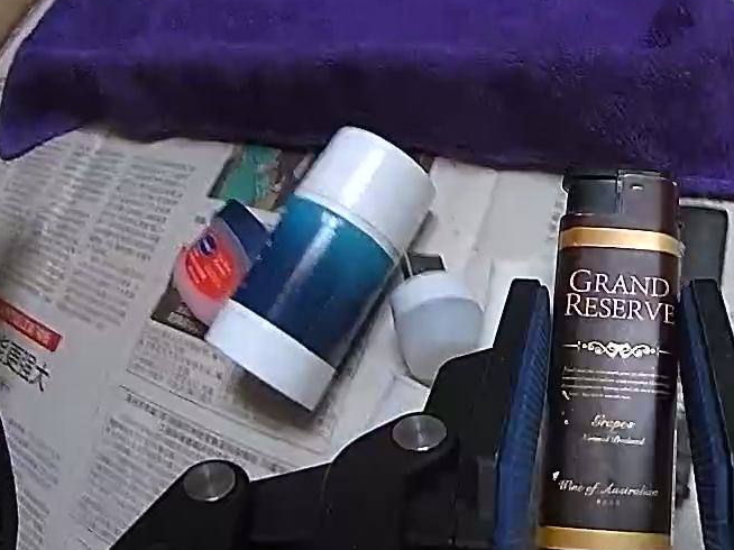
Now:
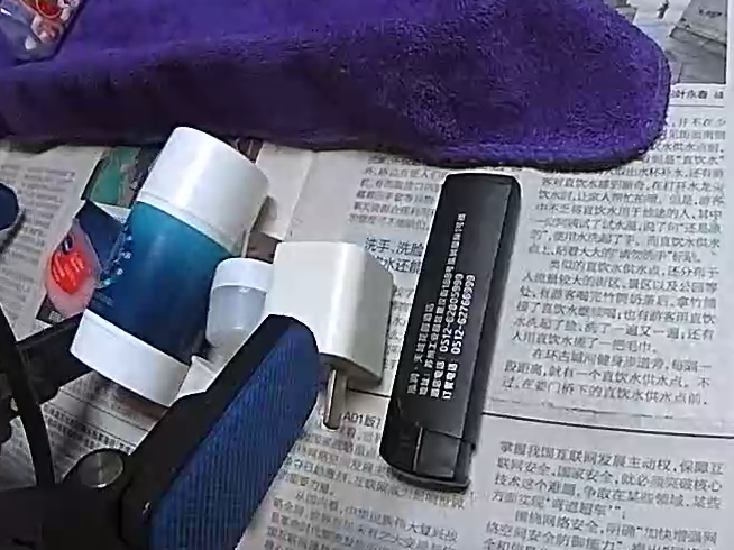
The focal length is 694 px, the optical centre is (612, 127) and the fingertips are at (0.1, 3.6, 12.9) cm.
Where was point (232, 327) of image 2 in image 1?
[440, 333]
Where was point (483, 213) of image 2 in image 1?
[699, 243]
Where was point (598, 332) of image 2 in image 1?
out of view
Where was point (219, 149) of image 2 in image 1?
[393, 158]
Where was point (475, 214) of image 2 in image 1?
[693, 244]
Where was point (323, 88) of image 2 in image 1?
[523, 108]
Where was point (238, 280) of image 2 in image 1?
[446, 290]
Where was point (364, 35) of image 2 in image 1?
[587, 60]
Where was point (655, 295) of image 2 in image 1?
out of view
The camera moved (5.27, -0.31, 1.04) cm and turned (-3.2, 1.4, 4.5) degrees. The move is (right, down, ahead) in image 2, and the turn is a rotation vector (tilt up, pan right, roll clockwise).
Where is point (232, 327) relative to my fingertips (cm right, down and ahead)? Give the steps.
Match in image 1: (440, 333)
Lens distortion: too large to triangulate
Depth by eye ≈ 14.9 cm
Right of the camera ≈ -9.4 cm
Down from the camera ≈ 5.0 cm
Offset = (right, down, depth) − fingertips = (-9.4, 5.0, 14.9) − (0.1, 3.6, 12.9) = (-9.5, 1.4, 2.0) cm
Would closing now pinch that exact spot? no
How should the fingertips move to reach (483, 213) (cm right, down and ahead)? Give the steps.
Match in image 1: (699, 243)
Lens distortion: small
With the camera's turn undone = (699, 243) rotated by (3.2, -1.4, -4.5) degrees = (688, 197)
Disparity in x = 688 − 483 = 205 px
Pixels from centre = 688 − 612 = 76 px
Depth = (focal length × move right − pixels from centre × move ahead) / disparity = (694 × 5.27 − 76 × 1.04) / 205 = (3657.38 − 79.04) / 205 = 3578.34 / 205 = 17.5 cm
Right of the camera = (x − centre x) × depth / focal length = (483 − 612) × 17.5 / 694 = -3.3 cm
Down from the camera = (y − centre y) × depth / focal length = (213 − 127) × 17.5 / 694 = 2.2 cm
Offset = (right, down, depth) − fingertips = (-3.3, 2.2, 17.5) − (0.1, 3.6, 12.9) = (-3.4, -1.4, 4.6) cm
Would closing now pinch that exact spot? no
